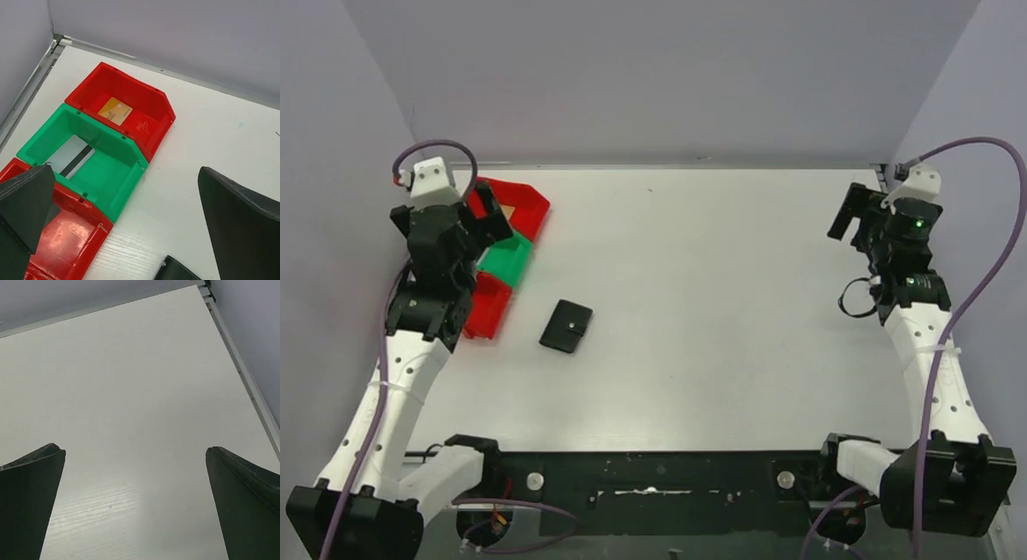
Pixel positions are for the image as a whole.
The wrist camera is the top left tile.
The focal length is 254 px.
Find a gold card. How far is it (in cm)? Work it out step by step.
Location: (115, 111)
Edges: (104, 104), (126, 117)
Size in pixels = sqrt((126 - 104)^2 + (117 - 104)^2) = 26 px
True size: about 5.4 cm
Distance from the camera = focal length * true size / size in pixels = 254 * 5.4 / 26 = 52.8 cm
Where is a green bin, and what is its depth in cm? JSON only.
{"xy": [121, 186], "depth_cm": 41.2}
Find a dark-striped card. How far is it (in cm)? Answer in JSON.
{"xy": [72, 158], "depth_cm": 46.7}
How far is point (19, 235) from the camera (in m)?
0.107
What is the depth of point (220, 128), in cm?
54.8
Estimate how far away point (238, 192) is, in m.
0.099
